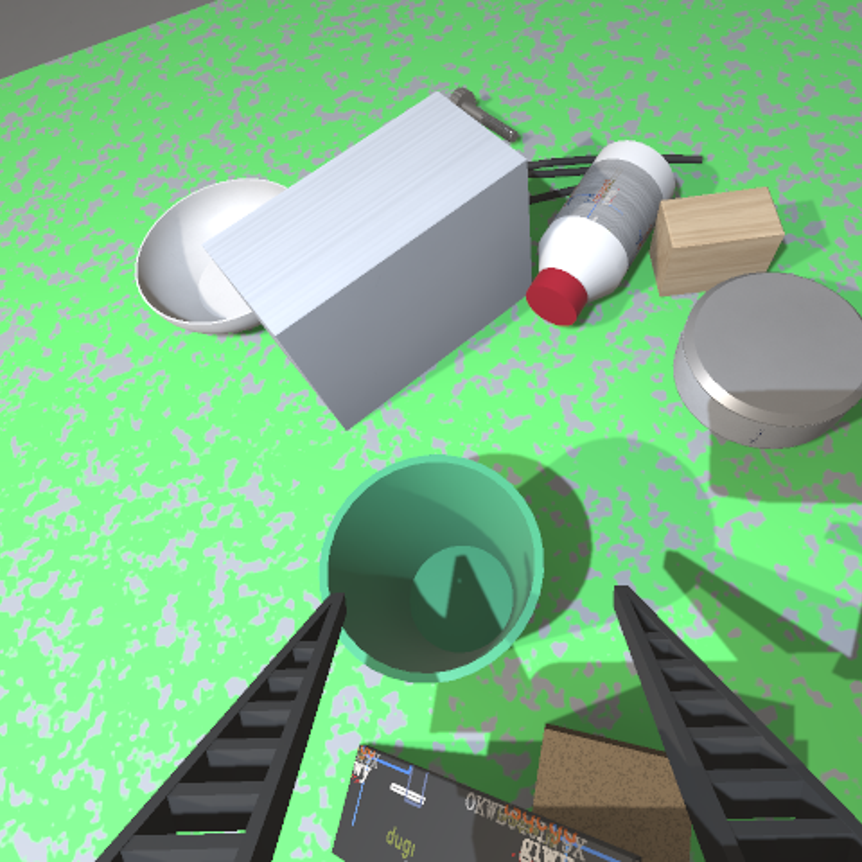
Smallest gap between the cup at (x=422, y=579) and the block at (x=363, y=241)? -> 7.1 cm
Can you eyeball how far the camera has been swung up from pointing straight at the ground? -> 26 deg
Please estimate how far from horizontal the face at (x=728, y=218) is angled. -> 0 deg
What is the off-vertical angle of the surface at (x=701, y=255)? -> 0 deg
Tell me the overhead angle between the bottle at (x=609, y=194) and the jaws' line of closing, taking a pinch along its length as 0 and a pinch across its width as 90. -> 57 deg
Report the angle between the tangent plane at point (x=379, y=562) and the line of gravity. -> 8 deg
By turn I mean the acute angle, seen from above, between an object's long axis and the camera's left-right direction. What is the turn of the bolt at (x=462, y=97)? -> 48 deg
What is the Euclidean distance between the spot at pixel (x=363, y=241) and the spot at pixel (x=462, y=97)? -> 20.5 cm
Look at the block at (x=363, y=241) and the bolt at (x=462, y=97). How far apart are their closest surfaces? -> 7.0 cm
